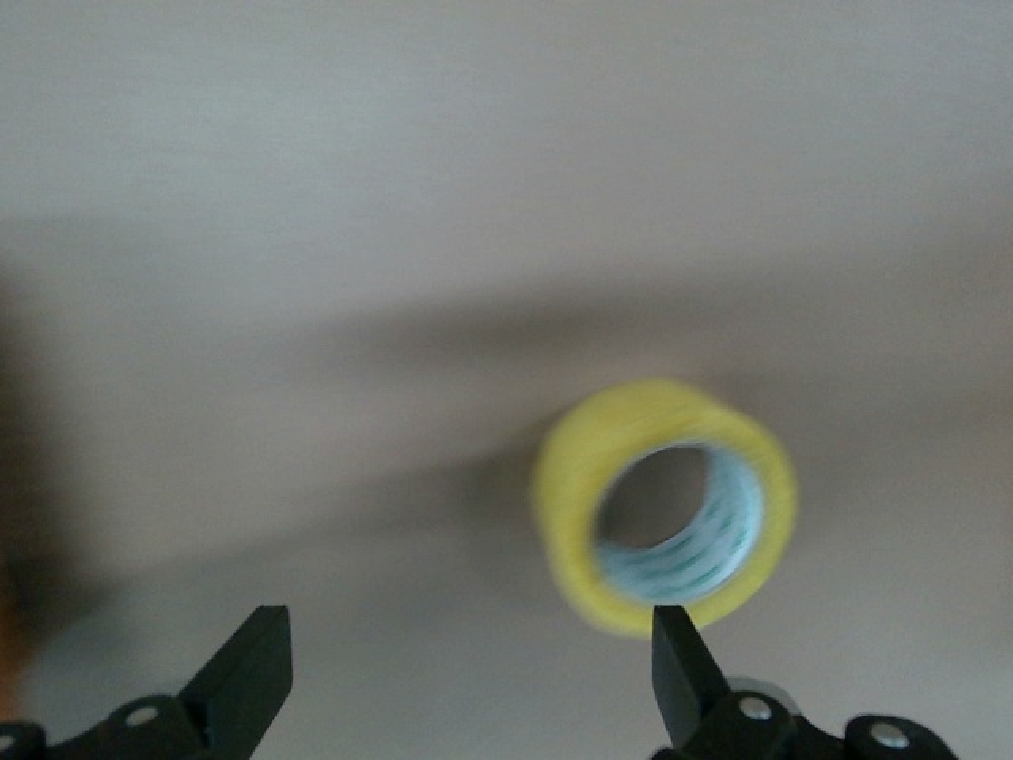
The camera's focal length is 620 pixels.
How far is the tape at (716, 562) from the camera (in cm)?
27.3
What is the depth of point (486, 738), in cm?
33.0
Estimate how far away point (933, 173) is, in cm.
28.8
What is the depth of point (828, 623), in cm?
34.5
